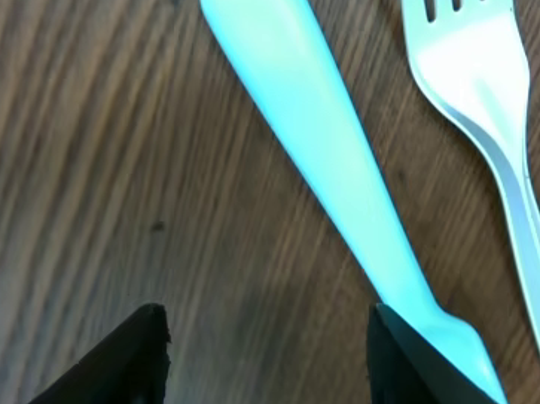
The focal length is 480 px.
**Question:** Is the white fork located at the right of the gripper, in this picture? (yes/no)
**Answer:** yes

**Question:** i need the depth for the white fork
Roughly is fine. Reply in plain English.
**Answer:** The white fork sits 12 cm from the camera.

**Question:** What's the vertical misalignment between the gripper heading and the white fork, seen in the wrist cam? Roughly is fine. Reply in plain English.
**Answer:** In the tool frame, the up-or-down offset from the tool line to the white fork is 4 cm up.

